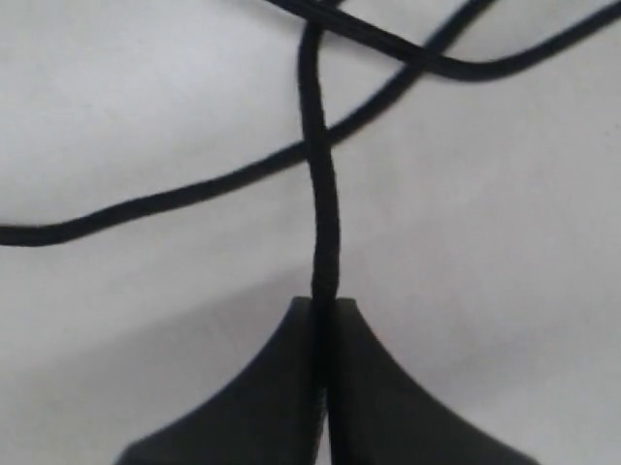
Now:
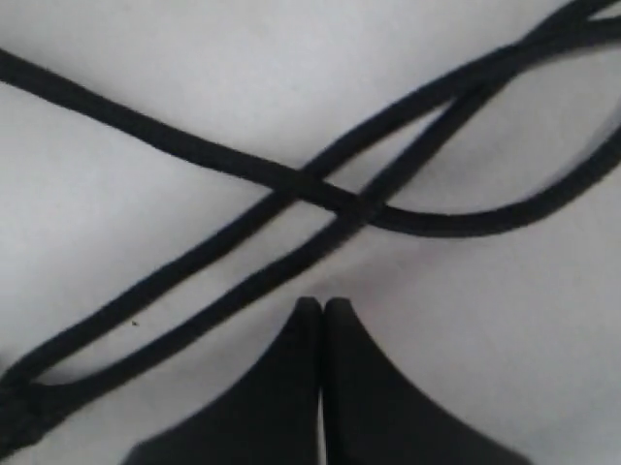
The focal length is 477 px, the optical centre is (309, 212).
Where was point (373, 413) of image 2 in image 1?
on the gripper
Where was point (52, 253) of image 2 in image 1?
out of view
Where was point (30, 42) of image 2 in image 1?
out of view
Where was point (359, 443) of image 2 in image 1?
on the gripper
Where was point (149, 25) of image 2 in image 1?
out of view
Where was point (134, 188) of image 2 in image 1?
out of view
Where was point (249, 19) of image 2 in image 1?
out of view
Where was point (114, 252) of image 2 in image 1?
out of view
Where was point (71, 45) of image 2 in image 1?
out of view
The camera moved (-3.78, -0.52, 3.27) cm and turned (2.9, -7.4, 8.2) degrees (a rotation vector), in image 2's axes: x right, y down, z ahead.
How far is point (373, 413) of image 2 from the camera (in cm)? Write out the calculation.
Match in image 1: it moves with the camera, so can't triangulate
Depth ~ 6.8 cm
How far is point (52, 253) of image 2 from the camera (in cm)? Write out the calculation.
Match in image 1: out of view, so can't triangulate
Depth ~ 13.2 cm
